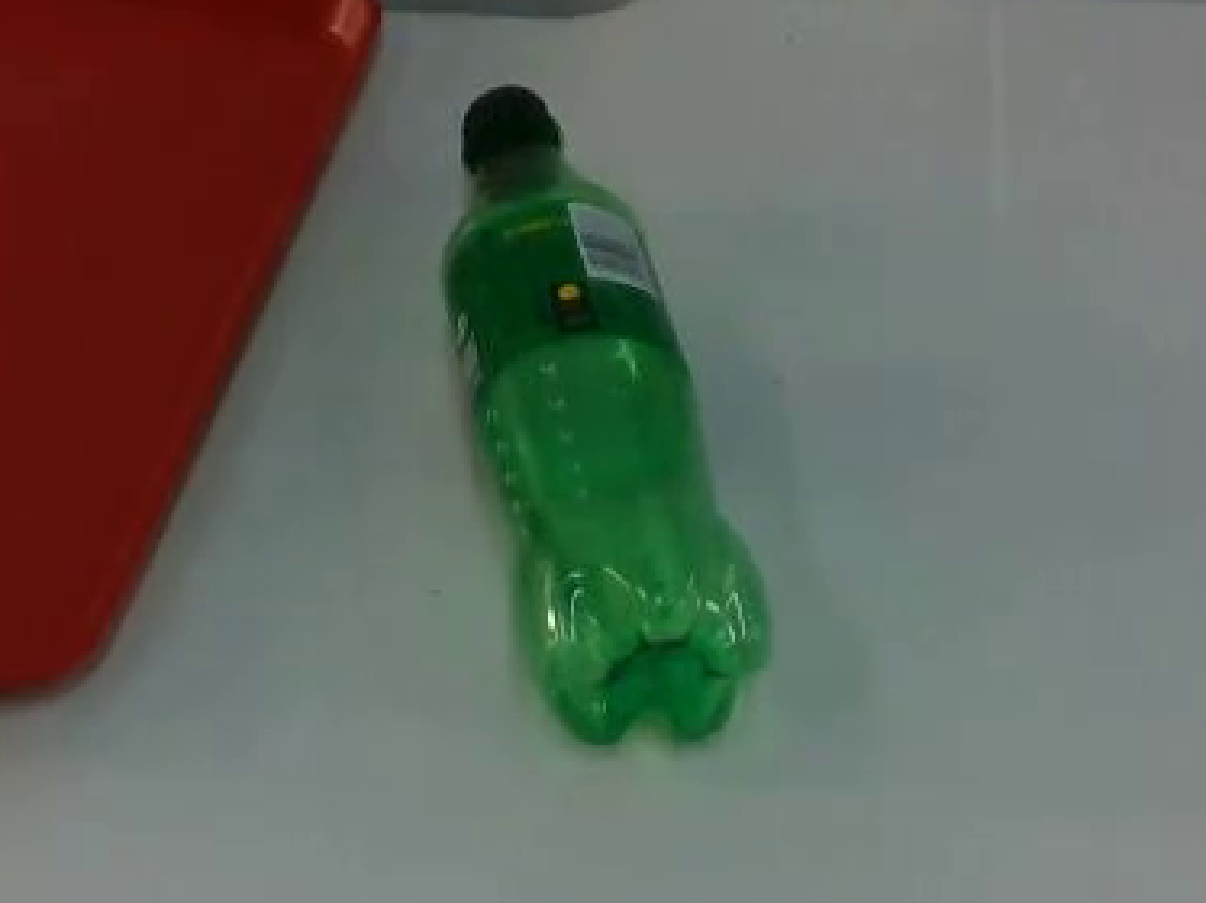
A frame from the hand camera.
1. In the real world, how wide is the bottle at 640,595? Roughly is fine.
6 cm
